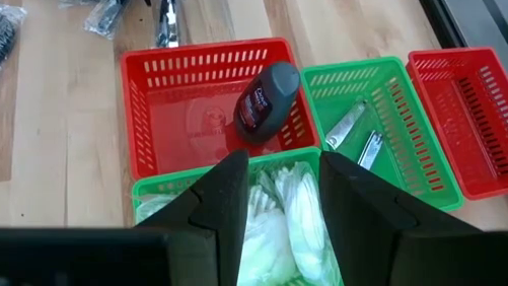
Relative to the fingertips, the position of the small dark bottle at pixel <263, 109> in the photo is higher.
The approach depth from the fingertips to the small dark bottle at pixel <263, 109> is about 141 mm.
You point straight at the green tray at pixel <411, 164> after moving 149 mm right and 117 mm down.
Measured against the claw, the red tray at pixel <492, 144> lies right.
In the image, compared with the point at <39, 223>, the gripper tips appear higher.
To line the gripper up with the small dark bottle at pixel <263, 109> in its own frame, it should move 3 mm left and 36 mm down.
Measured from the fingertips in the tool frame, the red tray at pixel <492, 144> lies 258 mm right, 114 mm down and 231 mm forward.
